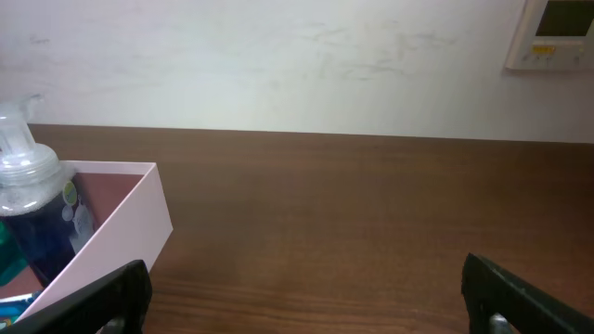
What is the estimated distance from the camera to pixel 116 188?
1.092 feet

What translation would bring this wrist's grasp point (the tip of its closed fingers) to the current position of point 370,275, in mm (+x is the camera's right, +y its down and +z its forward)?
(78, 76, 212)

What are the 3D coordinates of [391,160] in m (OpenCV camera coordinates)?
(0.167, -0.009, 0.519)

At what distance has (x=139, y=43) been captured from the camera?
55.6 centimetres

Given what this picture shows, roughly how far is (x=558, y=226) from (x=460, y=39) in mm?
330

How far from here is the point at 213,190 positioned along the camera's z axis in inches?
17.24

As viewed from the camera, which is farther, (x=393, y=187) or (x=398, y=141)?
(x=398, y=141)

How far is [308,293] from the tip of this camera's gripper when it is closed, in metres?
0.212

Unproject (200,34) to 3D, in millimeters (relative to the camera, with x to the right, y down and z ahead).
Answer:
(-170, -239, 544)

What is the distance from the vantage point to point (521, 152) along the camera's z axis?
0.553 metres

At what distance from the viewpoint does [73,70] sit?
1.929 ft

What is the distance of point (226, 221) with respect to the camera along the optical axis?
1.239 feet

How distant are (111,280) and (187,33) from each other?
56.0 cm

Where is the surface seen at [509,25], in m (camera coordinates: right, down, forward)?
(0.357, -0.234, 0.496)

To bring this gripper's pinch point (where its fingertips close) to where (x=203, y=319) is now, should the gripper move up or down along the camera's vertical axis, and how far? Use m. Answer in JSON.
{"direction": "down", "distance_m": 0.100}

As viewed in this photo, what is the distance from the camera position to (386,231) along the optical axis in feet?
1.197

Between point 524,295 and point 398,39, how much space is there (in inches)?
21.14

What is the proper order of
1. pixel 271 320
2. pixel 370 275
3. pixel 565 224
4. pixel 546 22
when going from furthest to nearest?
pixel 546 22 > pixel 565 224 > pixel 370 275 > pixel 271 320

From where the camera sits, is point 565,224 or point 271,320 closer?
point 271,320

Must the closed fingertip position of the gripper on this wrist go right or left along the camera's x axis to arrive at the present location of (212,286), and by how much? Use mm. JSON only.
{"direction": "left", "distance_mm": 80}

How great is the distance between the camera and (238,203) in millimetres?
411

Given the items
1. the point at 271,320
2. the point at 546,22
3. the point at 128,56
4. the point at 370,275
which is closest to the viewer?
the point at 271,320

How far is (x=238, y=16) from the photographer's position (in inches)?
20.71

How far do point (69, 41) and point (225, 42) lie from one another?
29.9 centimetres

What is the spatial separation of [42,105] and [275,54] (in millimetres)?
507

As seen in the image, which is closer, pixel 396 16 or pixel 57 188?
pixel 57 188

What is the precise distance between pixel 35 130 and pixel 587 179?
40.15 inches
